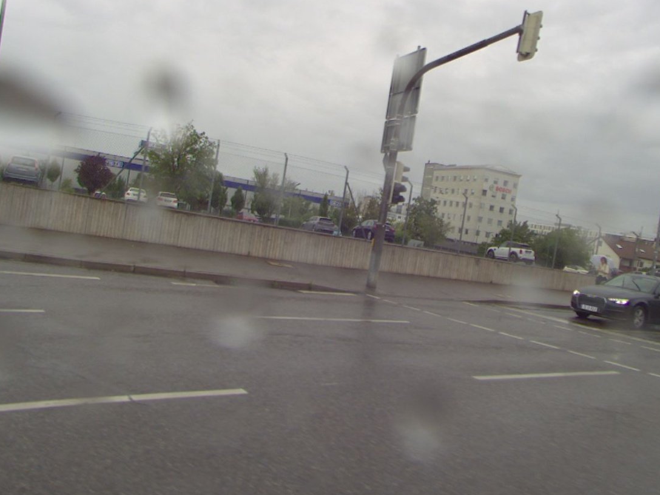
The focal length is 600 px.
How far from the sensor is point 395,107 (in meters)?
16.6

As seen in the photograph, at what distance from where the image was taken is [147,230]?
1665 cm

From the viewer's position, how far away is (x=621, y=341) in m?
12.3

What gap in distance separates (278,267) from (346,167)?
4180mm

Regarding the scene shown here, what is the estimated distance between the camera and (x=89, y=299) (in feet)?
28.3

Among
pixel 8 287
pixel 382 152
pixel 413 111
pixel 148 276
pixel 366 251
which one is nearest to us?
pixel 8 287

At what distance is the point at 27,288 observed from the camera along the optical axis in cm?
887

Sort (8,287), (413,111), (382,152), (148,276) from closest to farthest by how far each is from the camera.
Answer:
1. (8,287)
2. (148,276)
3. (413,111)
4. (382,152)

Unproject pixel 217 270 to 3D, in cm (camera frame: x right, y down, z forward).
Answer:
(-253, 49, 1361)

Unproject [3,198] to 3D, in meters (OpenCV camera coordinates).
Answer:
(-8.75, -1.28, 16.32)

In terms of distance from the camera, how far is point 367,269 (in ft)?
61.8

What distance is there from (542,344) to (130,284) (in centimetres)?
725

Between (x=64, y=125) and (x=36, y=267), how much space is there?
6.14 metres

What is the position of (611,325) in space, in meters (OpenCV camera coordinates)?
(7.65, 2.02, 16.13)

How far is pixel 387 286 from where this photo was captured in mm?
16596

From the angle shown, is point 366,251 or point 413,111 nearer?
point 413,111

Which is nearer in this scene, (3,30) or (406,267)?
(3,30)

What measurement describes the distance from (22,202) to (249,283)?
7426 mm

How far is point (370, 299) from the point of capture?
13.7 metres

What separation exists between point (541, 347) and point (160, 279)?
24.1 feet

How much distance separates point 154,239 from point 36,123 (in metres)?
4.39

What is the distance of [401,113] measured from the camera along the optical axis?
15.6 m

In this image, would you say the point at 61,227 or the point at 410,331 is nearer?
the point at 410,331
